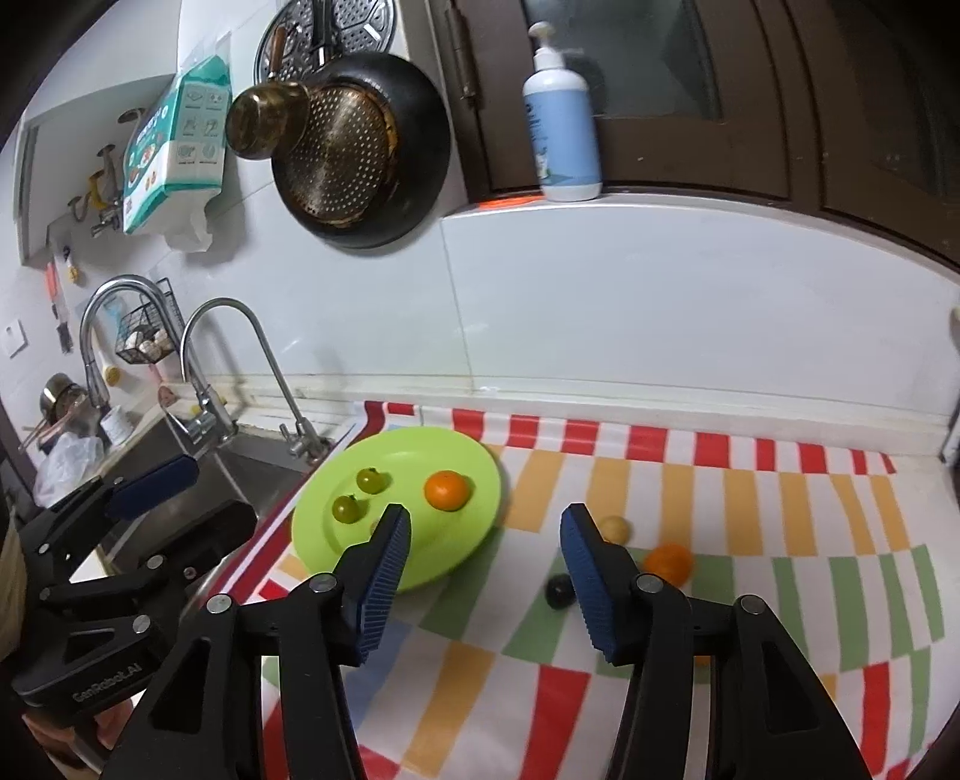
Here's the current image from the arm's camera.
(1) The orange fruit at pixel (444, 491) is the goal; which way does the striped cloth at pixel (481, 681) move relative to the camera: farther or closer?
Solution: Farther
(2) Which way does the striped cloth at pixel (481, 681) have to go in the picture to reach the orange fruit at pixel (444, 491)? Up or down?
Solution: Up
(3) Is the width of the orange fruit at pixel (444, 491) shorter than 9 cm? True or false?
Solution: True
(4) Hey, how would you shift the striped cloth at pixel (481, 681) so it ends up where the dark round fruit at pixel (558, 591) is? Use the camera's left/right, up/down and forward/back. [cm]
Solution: 5.5 cm right, 5.7 cm up and 3.3 cm forward
